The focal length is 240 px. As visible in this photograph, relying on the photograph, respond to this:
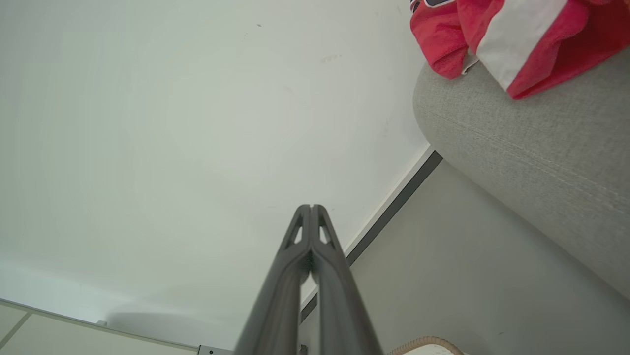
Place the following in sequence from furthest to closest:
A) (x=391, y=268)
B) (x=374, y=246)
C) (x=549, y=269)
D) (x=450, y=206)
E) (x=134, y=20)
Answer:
1. (x=374, y=246)
2. (x=391, y=268)
3. (x=450, y=206)
4. (x=134, y=20)
5. (x=549, y=269)

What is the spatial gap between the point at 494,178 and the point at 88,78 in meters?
0.79

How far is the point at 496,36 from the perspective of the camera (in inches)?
6.45

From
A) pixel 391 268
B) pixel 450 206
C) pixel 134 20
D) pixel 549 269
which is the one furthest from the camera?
pixel 391 268

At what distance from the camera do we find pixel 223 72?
1.783ft

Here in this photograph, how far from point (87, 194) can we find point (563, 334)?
43.13 inches

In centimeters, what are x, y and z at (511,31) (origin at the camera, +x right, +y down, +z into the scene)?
(13.0, -11.0, 15.3)

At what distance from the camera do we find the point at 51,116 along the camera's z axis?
0.54m

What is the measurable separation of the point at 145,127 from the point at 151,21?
0.23m

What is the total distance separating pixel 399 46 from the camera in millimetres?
549

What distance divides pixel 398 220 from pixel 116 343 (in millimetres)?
908

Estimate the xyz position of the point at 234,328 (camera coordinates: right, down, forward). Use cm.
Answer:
(-35.5, 58.0, 104.8)

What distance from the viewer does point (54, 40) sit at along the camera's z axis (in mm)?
470

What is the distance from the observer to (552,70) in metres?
0.16

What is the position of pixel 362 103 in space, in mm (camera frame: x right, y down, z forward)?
(119, -235, 609)

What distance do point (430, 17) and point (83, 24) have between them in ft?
2.16

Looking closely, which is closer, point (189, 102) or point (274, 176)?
point (189, 102)

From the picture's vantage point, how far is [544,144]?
0.18m

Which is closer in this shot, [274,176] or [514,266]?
[514,266]

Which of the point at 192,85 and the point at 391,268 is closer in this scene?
the point at 192,85

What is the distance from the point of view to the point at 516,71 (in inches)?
6.65

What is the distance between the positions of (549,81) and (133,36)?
689mm

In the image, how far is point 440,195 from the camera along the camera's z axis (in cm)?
67.6
